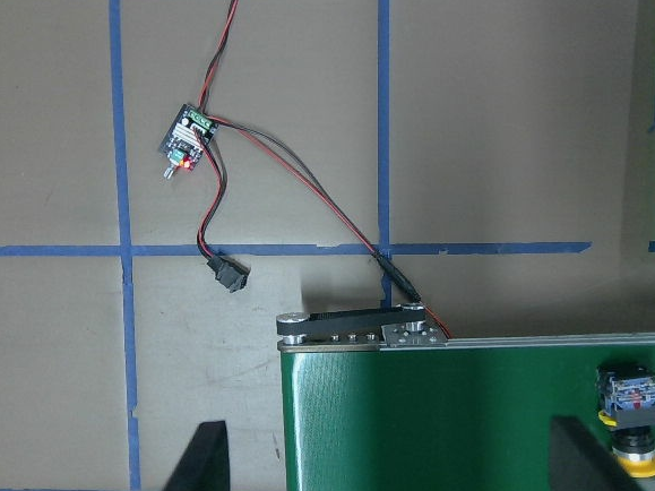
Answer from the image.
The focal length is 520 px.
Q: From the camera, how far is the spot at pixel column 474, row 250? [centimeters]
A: Estimated at 47.3 centimeters.
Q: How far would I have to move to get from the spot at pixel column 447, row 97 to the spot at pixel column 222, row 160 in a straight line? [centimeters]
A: Close to 21.0 centimeters.
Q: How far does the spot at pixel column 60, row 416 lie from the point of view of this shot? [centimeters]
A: It's roughly 51.2 centimeters from the lens.
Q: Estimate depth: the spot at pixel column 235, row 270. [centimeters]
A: I'd say 47.5 centimeters.
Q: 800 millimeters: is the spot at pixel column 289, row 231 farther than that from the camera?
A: nope
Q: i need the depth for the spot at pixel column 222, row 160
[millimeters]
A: It's about 479 millimeters away.
